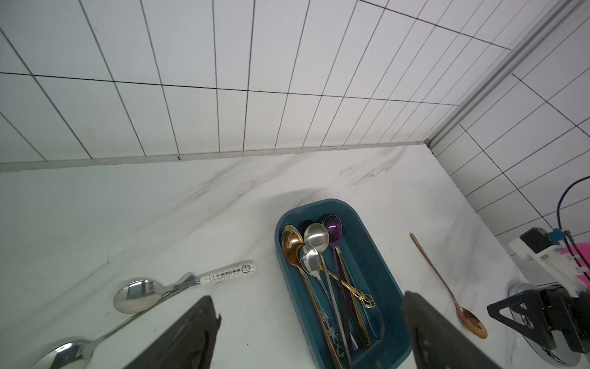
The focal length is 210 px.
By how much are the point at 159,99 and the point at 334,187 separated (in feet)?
1.204

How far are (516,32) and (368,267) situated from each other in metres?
0.624

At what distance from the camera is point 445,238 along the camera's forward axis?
519 millimetres

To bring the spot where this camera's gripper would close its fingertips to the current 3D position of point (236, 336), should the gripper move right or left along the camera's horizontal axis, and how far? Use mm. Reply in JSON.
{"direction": "left", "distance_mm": 96}

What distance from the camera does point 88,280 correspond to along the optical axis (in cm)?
27.1

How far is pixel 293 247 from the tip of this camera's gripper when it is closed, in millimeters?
255

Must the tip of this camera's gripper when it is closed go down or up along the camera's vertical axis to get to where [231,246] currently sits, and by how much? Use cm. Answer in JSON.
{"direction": "down", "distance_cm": 4.6}

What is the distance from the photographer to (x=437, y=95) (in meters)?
0.577

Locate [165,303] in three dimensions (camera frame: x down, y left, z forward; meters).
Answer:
(0.151, 0.192, 0.283)

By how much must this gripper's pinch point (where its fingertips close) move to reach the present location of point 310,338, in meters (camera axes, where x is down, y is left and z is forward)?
(0.138, -0.006, 0.177)

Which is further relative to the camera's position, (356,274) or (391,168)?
(391,168)

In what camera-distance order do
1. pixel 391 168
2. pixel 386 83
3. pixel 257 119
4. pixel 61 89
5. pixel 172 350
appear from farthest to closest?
pixel 391 168 > pixel 386 83 > pixel 257 119 > pixel 61 89 > pixel 172 350

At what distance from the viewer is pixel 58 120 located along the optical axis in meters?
0.304

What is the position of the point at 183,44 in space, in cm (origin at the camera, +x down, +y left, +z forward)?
(-18.2, 16.8, 28.6)

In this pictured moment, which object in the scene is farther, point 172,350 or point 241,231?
point 241,231

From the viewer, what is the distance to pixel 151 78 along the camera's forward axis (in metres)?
0.304

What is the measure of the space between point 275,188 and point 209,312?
0.346 metres

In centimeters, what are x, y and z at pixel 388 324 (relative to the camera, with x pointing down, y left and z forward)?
(21.1, -13.4, 33.7)

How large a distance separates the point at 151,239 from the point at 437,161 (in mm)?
787

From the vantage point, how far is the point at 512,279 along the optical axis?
0.520 m

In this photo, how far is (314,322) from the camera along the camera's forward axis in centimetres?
32.5

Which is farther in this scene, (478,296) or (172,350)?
(478,296)

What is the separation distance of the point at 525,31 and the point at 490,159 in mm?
293

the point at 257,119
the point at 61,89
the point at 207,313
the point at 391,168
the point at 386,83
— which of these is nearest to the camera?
the point at 207,313

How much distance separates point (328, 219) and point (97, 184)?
0.386 metres

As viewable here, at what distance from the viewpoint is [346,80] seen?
43.1 cm

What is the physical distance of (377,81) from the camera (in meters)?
0.462
